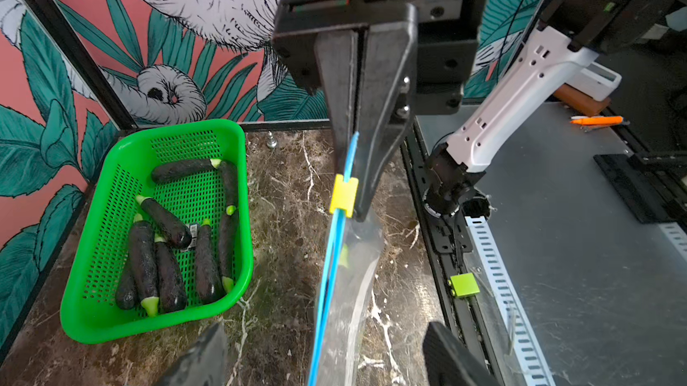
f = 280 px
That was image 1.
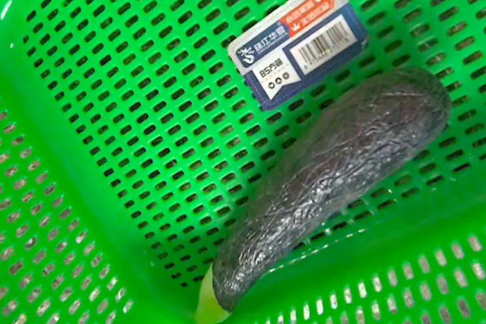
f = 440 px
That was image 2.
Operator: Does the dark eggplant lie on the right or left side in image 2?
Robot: right
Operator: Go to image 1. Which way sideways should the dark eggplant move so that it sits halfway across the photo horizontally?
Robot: right
